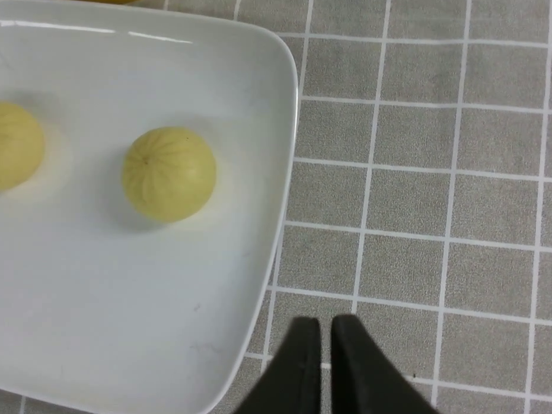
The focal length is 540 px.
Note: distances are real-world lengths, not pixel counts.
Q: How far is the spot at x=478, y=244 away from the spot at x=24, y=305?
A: around 277 mm
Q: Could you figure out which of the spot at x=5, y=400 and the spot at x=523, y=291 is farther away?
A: the spot at x=5, y=400
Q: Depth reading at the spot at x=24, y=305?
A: around 341 mm
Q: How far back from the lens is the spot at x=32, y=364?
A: around 332 mm
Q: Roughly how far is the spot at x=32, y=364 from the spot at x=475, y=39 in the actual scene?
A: around 334 mm
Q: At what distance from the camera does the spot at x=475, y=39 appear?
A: around 327 mm
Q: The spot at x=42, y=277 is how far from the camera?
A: around 342 mm
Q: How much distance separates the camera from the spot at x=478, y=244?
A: around 303 mm
